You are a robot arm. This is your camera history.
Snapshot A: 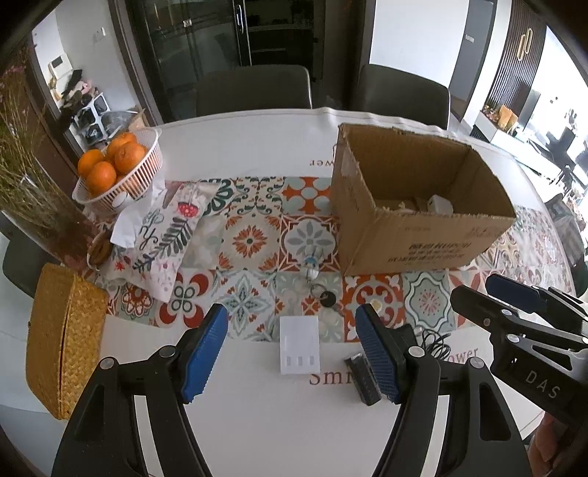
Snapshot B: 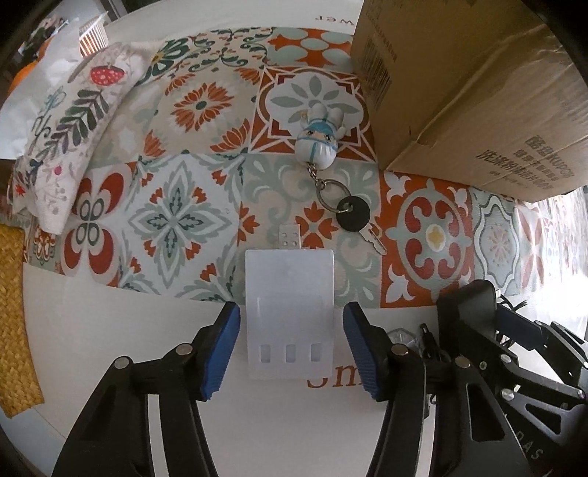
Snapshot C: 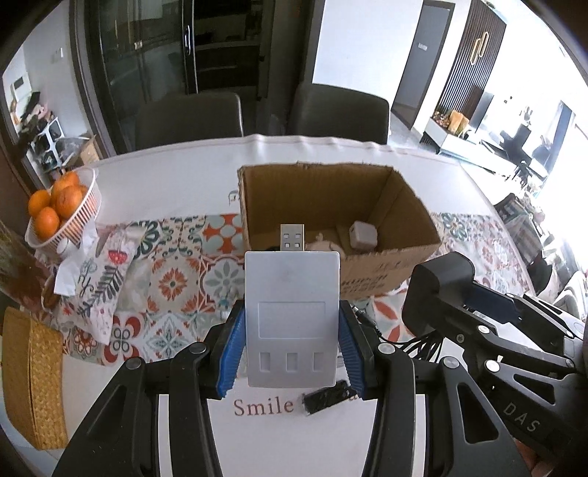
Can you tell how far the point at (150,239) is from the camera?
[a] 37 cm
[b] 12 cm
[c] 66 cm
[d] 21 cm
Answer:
a
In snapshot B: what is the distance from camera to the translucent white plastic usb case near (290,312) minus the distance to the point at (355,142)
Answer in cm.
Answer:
-3 cm
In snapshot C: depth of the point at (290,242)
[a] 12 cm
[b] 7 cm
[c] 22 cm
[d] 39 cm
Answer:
a
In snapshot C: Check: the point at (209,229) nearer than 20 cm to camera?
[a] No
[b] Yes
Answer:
a
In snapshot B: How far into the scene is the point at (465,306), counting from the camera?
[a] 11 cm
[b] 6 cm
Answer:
a
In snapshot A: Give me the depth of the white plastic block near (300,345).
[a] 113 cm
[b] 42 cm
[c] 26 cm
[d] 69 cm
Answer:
c
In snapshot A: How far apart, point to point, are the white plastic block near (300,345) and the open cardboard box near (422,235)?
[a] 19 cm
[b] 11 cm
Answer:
a
